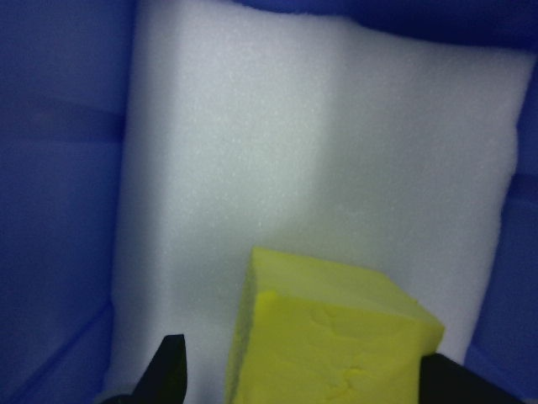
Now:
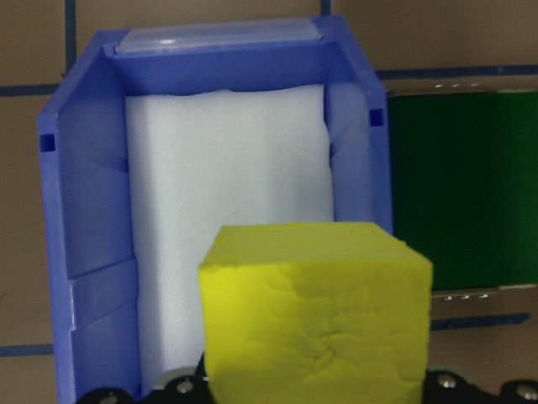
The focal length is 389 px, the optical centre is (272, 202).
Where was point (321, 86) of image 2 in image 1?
[532, 58]
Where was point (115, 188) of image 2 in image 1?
[89, 180]
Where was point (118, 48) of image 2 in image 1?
out of view
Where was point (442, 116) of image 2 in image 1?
out of view
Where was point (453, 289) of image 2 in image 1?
out of view
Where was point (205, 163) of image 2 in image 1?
[274, 157]
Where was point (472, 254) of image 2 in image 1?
out of view
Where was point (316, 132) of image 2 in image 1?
[495, 144]
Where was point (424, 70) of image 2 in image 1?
out of view
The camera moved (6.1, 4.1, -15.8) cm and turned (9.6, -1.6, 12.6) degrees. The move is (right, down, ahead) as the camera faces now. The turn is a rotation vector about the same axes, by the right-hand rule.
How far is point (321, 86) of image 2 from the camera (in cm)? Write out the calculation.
Same point in image 1: (532, 58)
Lens distortion: small
Corrected for the turn = (532, 58) rotated by (-9.6, 1.6, -12.6) degrees = (503, 75)
Shift in x = 503 - 321 = 182 px
Pixels from centre = 503 - 272 = 231 px
Depth = (focal length × move right - pixels from centre × move ahead) / shift = (389 × 6.1 - 231 × (-15.8)) / 182 = (2372.9 - (-3649.8)) / 182 = 6022.7 / 182 = 33.1 cm
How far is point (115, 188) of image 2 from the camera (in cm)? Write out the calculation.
Same point in image 1: (89, 180)
Lens distortion: small
Corrected for the turn = (89, 180) rotated by (-9.6, 1.6, -12.6) degrees = (107, 284)
Shift in y = 284 - 188 = 96 px
Pixels from centre = 284 - 202 = 82 px
Depth = (focal length × move down - pixels from centre × move ahead) / shift = (389 × 4.1 - 82 × (-15.8)) / 96 = (1594.9 - (-1295.6)) / 96 = 2890.5 / 96 = 30.1 cm
